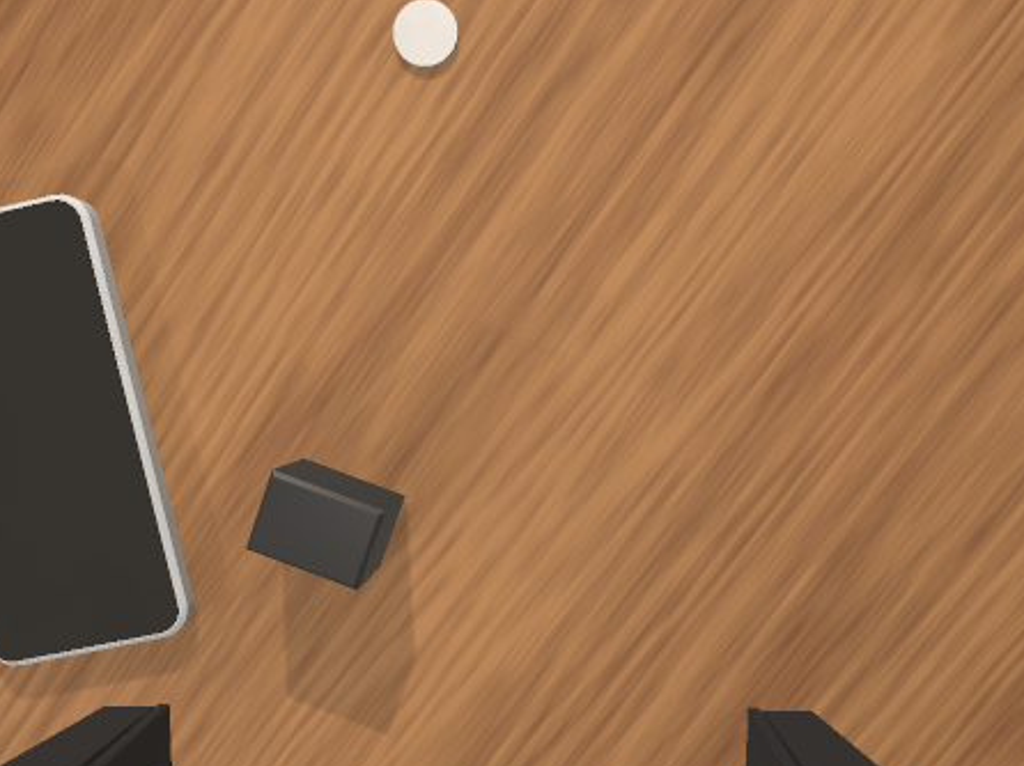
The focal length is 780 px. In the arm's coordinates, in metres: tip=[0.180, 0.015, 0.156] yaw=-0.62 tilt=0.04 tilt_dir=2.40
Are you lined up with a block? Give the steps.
Block: pixel (324, 521)
Spot straight below the gripper: (524, 518)
Offset right in the image ≈ -0.055 m
Offset up in the image ≈ 0.004 m
Image right, in the arm's axes = (cos(yaw), sin(yaw)) = (cos(-0.62), sin(-0.62)) = (0.814, -0.581)
Image up, in the arm's axes = (-sin(yaw), cos(yaw)) = (0.581, 0.814)
Move = offset right × image right + offset up × image up = -0.055 × (0.814, -0.581) + 0.004 × (0.581, 0.814) = (-0.042, 0.035) m
Goal = tip + move = (0.180, 0.015) + (-0.042, 0.035) = (0.138, 0.050) m
Length of the move = √((-0.042)² + 0.035²) = 0.055 m
Lined up (within 0.02 m)? 0.055 ≥ 0.02, so no
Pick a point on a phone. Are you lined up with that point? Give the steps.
Phone: pixel (40, 430)
Spot straight below the gripper: (524, 518)
Offset right in the image ≈ -0.151 m
Offset up in the image ≈ 0.027 m
Image right, in the arm's axes = (cos(yaw), sin(yaw)) = (cos(-0.62), sin(-0.62)) = (0.814, -0.581)
Image up, in the arm's axes = (-sin(yaw), cos(yaw)) = (0.581, 0.814)
Move = offset right × image right + offset up × image up = -0.151 × (0.814, -0.581) + 0.027 × (0.581, 0.814) = (-0.107, 0.110) m
Goal = tip + move = (0.180, 0.015) + (-0.107, 0.110) = (0.073, 0.125) m
Length of the move = √((-0.107)² + 0.110²) = 0.153 m
Lined up (within 0.02 m)? 0.153 ≥ 0.02, so no
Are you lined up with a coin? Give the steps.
Coin: pixel (425, 33)
Spot straight below the gripper: (524, 518)
Offset right in the image ≈ -0.030 m
Offset up in the image ≈ 0.147 m
Image right, in the arm's axes = (cos(yaw), sin(yaw)) = (cos(-0.62), sin(-0.62)) = (0.814, -0.581)
Image up, in the arm's axes = (-sin(yaw), cos(yaw)) = (0.581, 0.814)
Move = offset right × image right + offset up × image up = -0.030 × (0.814, -0.581) + 0.147 × (0.581, 0.814) = (0.061, 0.137) m
Goal = tip + move = (0.180, 0.015) + (0.061, 0.137) = (0.241, 0.152) m
Length of the move = √(0.061² + 0.137²) = 0.150 m
Lined up (within 0.02 m)? 0.150 ≥ 0.02, so no
